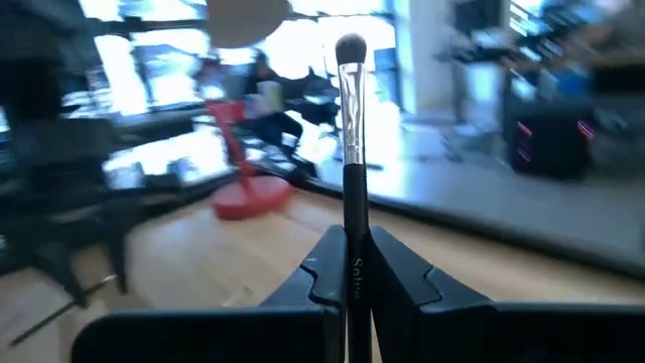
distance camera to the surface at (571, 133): 232.9 centimeters
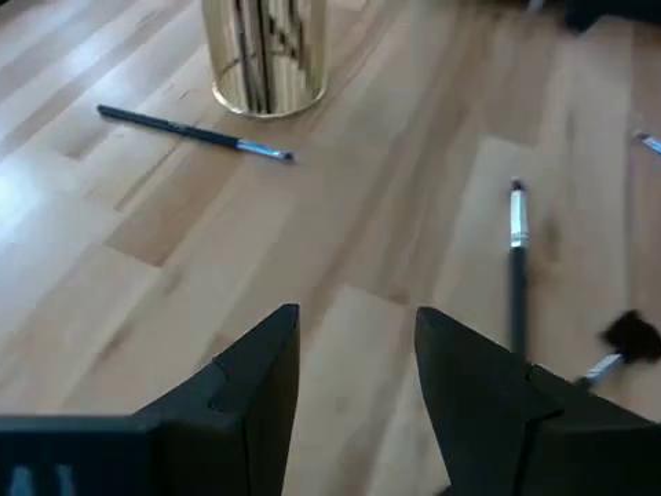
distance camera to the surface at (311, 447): 18.3 centimeters
